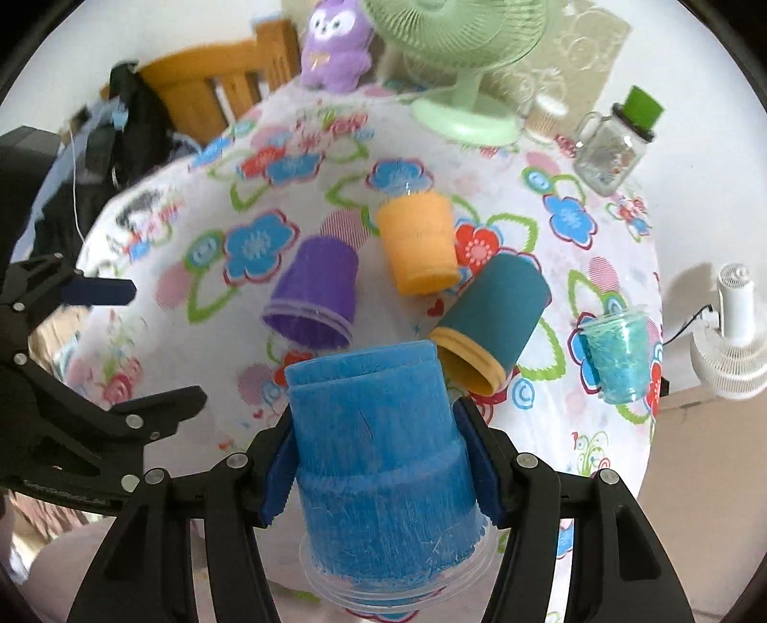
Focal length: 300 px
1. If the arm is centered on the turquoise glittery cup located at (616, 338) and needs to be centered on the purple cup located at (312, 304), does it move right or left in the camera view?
Left
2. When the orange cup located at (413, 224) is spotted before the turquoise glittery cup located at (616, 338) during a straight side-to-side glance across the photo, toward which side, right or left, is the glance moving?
Right
